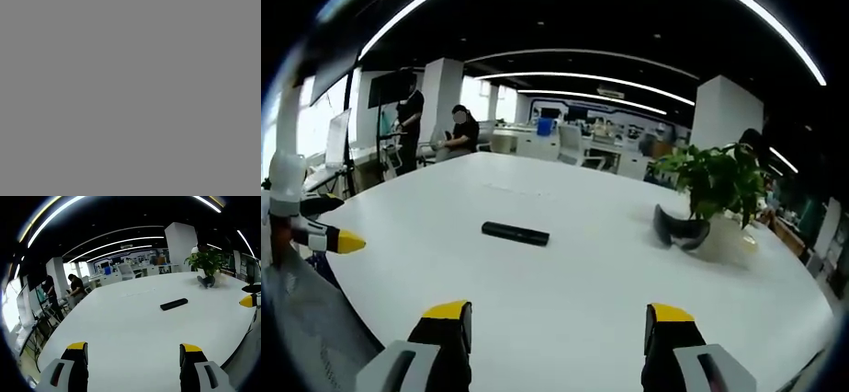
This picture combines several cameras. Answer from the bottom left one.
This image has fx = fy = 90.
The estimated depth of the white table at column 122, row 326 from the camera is 32.5 cm.
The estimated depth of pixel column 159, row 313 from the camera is 35.5 cm.
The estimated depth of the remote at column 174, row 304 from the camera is 37.9 cm.
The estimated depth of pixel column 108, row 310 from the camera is 46.4 cm.
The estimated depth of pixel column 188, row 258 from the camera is 62.1 cm.
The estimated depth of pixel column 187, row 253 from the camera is 209.0 cm.
